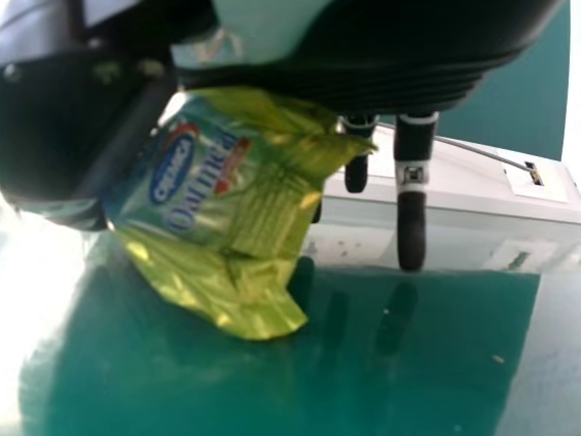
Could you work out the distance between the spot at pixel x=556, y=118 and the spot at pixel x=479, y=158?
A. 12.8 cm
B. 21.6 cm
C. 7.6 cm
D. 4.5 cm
B

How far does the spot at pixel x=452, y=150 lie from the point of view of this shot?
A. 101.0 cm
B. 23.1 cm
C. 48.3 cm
C

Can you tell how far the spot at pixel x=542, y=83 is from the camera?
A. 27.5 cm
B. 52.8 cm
B

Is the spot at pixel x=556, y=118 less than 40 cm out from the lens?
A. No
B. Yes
A

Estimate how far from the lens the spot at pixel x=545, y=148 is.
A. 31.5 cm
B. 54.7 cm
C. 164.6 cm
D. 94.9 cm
B

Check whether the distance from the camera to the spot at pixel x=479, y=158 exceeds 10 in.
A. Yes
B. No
A

